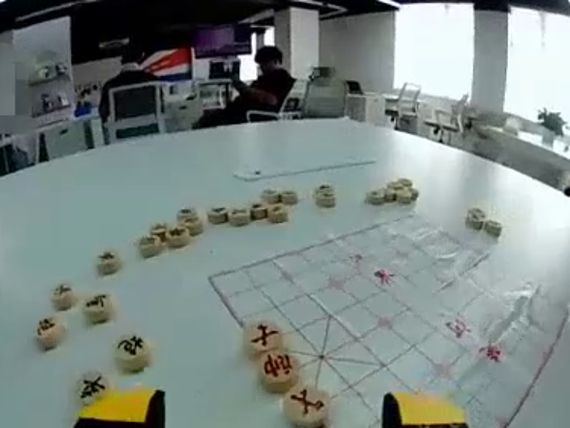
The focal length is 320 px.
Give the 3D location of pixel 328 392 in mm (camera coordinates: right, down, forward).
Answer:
(28, 106, 170)

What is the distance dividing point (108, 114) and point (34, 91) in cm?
151.9

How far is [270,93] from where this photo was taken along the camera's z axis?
7.996 feet

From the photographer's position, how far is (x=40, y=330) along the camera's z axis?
18.1 cm

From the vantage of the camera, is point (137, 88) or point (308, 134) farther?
point (137, 88)

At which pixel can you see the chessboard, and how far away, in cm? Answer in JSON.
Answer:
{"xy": [393, 311], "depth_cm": 23.7}

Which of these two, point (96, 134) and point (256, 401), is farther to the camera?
point (96, 134)

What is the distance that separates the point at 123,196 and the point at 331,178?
0.345 meters

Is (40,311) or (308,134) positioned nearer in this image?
(40,311)

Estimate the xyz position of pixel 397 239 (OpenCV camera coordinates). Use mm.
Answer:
(129, 26, 348)

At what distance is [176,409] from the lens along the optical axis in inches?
6.01

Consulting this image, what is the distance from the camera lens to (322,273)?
0.285 m

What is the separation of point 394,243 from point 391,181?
9.17 inches

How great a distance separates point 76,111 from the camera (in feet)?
9.824

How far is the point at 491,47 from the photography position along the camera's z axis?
3.481 metres

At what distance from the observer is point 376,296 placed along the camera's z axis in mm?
254

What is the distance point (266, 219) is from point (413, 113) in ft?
15.101

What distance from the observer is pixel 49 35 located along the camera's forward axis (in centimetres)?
259.9
